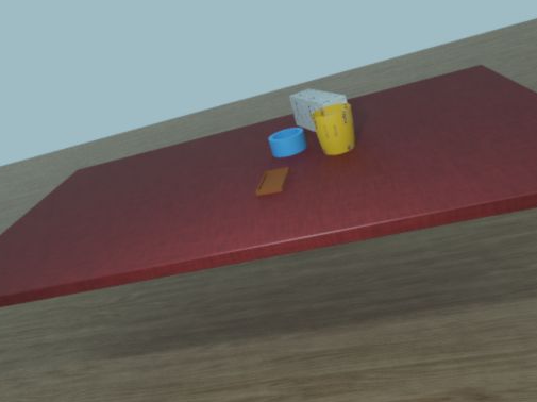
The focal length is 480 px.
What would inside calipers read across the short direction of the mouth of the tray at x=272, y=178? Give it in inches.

2.2

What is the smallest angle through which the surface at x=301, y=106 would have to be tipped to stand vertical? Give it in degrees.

0

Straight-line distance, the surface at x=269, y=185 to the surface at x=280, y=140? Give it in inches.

8.0

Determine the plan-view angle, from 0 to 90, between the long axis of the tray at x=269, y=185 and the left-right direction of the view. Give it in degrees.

79

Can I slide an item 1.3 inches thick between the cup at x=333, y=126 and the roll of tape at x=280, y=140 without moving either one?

yes

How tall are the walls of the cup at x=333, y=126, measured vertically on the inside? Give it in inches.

4.0

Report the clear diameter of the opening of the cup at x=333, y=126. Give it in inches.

3.8

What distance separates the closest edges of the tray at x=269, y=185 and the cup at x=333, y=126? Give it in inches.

4.3

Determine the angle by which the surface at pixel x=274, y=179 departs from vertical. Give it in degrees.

90

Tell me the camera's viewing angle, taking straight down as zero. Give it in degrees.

67

